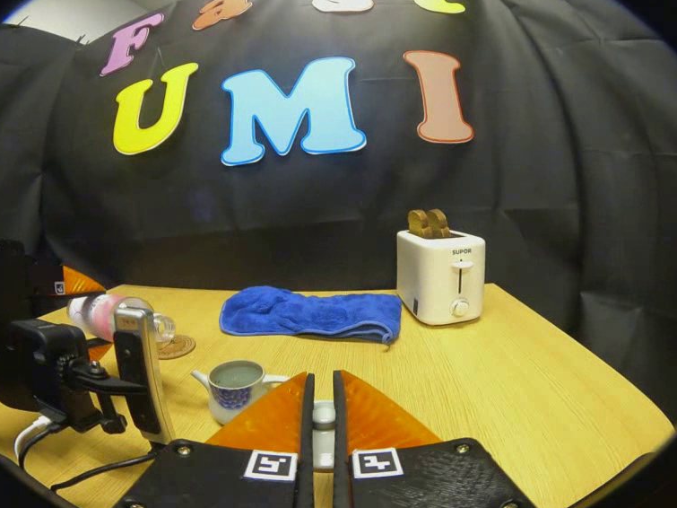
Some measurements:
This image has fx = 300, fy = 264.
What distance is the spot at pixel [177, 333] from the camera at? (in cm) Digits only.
45.7
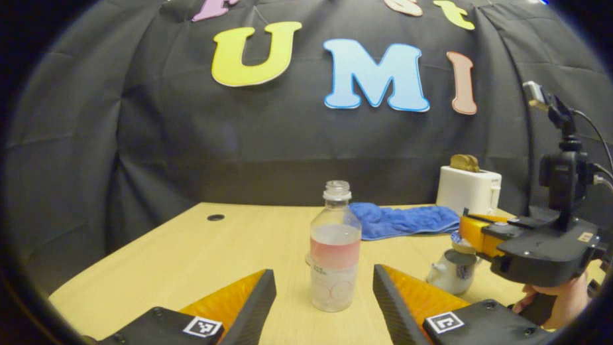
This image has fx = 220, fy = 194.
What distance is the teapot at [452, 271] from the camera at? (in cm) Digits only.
23.8
